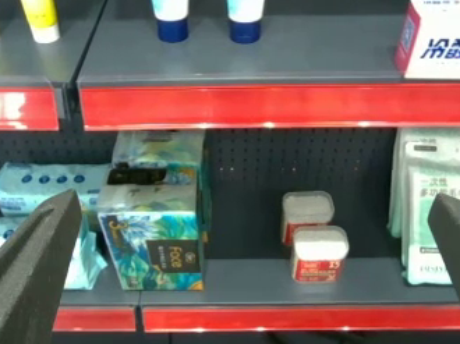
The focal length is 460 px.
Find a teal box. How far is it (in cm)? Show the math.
Position in the image: (148, 219)
Endpoints: (105, 236), (198, 236)
Size in the image = 198 − 105 = 93 px
True size ≈ 12.8 cm
Distance from the camera = focal length × true size ÷ size in the image = 460 × 12.8 ÷ 93 = 63.3 cm
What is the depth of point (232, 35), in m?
0.474
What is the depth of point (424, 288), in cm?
73.1
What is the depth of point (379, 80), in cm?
42.5
